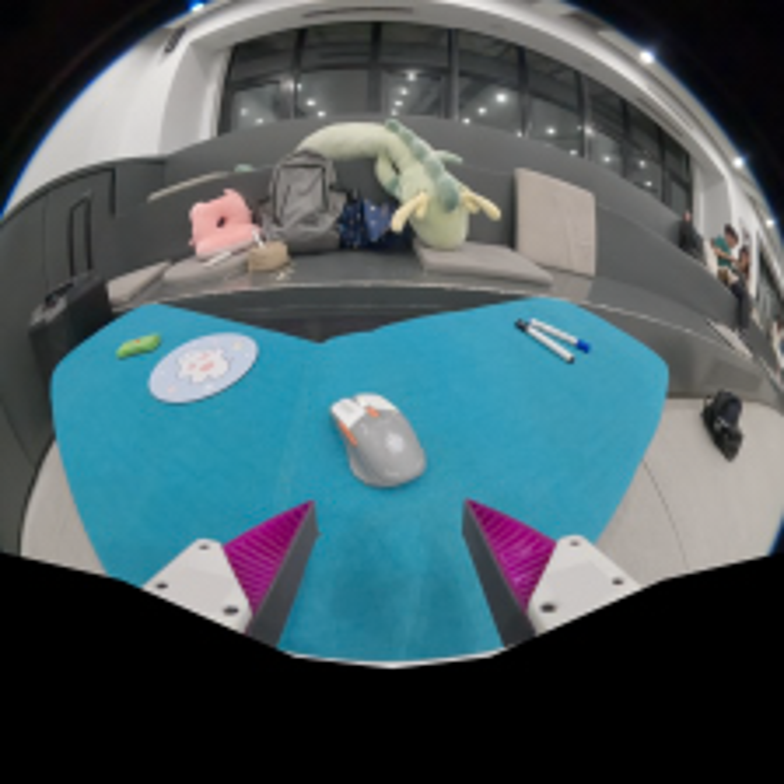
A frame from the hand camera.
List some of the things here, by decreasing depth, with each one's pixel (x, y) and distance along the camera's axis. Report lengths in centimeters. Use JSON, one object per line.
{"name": "beige cushion", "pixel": [554, 215], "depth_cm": 108.8}
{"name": "dark blue bag", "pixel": [362, 225], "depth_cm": 104.3}
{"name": "pink neck pillow", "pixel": [218, 225], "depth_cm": 100.8}
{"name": "beige cushion", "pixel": [474, 257], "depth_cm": 96.5}
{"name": "gray backpack", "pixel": [302, 208], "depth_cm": 96.2}
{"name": "green dinosaur plush toy", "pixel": [435, 204], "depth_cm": 87.2}
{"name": "tan pouch", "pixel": [271, 257], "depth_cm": 86.8}
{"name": "round mouse pad", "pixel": [204, 365], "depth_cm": 42.1}
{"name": "gray computer mouse", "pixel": [383, 446], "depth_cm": 26.9}

